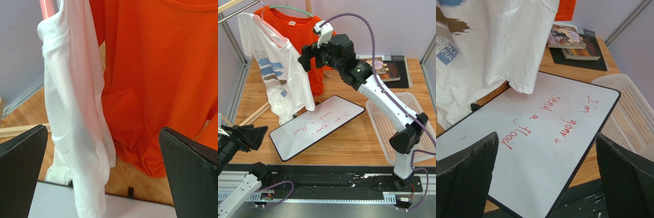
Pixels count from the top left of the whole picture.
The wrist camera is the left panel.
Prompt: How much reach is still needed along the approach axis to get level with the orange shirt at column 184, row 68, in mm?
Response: The orange shirt at column 184, row 68 is 140 mm ahead.

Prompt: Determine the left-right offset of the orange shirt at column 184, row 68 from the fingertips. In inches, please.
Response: 4.6 in right, more or less.

